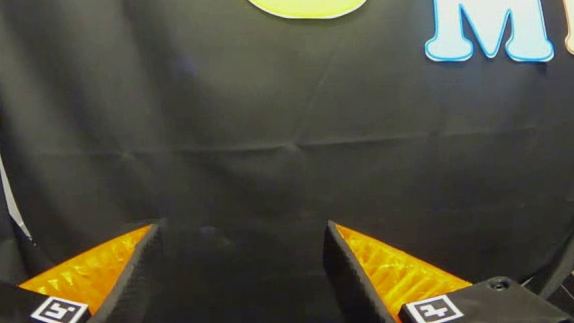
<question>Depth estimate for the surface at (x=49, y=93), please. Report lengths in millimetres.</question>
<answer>about 478 millimeters</answer>
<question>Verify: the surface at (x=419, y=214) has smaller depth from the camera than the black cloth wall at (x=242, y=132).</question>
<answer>no</answer>
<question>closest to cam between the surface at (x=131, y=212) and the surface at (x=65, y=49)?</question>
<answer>the surface at (x=65, y=49)</answer>
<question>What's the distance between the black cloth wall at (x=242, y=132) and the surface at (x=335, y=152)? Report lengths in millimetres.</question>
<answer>about 194 millimeters</answer>
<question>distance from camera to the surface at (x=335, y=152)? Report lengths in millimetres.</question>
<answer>about 663 millimeters</answer>
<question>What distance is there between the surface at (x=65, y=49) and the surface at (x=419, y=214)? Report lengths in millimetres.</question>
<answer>about 845 millimeters</answer>
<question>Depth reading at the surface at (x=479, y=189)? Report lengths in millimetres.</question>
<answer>about 695 millimeters</answer>
